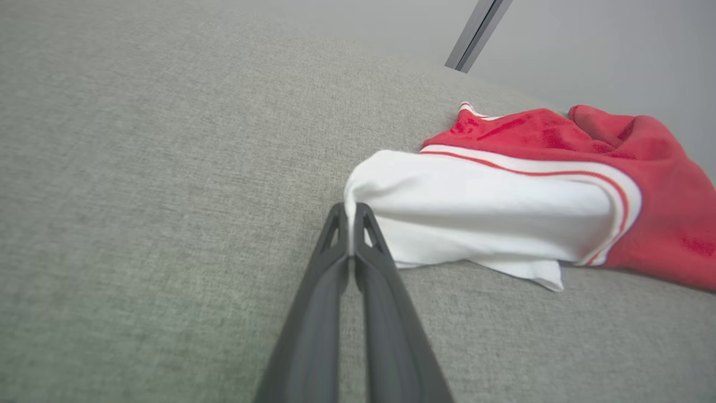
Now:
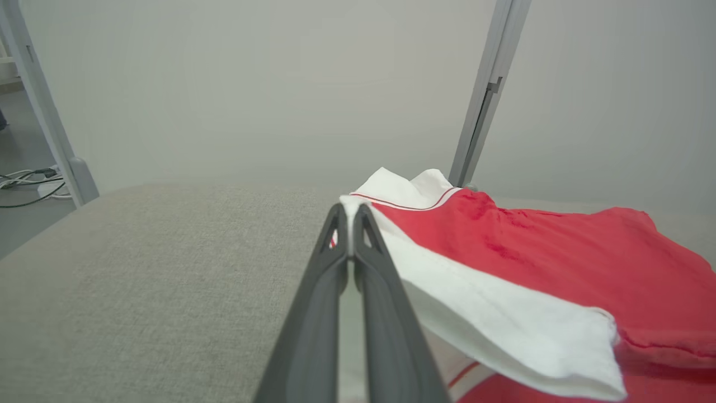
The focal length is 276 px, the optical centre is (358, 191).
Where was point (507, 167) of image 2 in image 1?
[504, 72]
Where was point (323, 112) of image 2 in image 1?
out of view
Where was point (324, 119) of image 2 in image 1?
out of view
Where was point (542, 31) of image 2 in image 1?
out of view
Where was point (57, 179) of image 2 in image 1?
out of view
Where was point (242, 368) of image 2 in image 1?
[177, 128]
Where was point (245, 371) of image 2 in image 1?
[181, 132]
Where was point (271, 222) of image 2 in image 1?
[235, 23]
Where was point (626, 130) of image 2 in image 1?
[633, 60]
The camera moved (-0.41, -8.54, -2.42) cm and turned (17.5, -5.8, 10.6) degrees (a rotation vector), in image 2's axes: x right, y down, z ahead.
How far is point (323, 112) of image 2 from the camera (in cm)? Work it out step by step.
In image 1: out of view, so can't triangulate
Depth ≈ 63.1 cm
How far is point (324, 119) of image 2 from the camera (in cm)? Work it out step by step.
In image 1: out of view, so can't triangulate
Depth ≈ 63.9 cm
